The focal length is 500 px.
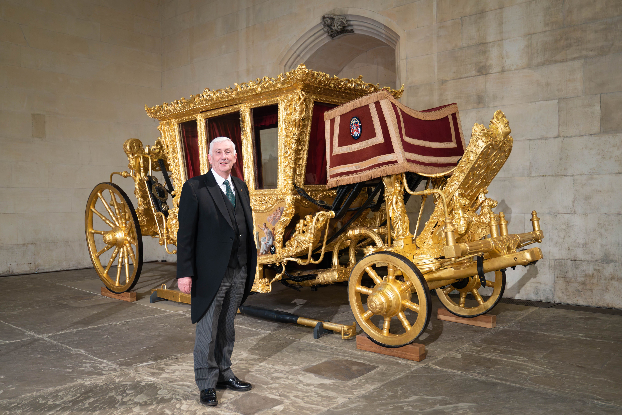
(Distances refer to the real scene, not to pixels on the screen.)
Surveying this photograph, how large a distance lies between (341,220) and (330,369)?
1.65 meters

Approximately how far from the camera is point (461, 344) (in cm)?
355

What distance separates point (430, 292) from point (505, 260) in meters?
1.35

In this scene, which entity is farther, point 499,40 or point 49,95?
point 49,95

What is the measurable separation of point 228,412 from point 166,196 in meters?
3.31

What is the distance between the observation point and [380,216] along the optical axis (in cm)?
455

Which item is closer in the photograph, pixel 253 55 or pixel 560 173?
pixel 560 173

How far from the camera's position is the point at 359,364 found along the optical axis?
316cm

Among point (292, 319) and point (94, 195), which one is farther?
point (94, 195)

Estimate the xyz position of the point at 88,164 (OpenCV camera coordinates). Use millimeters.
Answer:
(-3513, -676, 7914)

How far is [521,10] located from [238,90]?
3050 mm

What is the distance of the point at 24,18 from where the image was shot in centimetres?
735

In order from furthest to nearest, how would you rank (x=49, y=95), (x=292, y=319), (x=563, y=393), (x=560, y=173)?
(x=49, y=95) > (x=560, y=173) > (x=292, y=319) > (x=563, y=393)

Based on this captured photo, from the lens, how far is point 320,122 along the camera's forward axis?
4.20m

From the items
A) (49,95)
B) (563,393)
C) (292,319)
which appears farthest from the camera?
(49,95)

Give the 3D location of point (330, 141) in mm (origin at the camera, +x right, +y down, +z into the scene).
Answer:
(150, -519, 3918)

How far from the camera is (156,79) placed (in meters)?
8.84

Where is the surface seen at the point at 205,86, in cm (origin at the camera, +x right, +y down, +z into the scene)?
(-173, -198, 824)

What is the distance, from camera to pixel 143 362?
324cm

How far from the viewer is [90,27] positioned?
26.3 feet

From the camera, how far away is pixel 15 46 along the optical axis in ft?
23.8

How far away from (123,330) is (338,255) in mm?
2004

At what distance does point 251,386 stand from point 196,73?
6.64 m
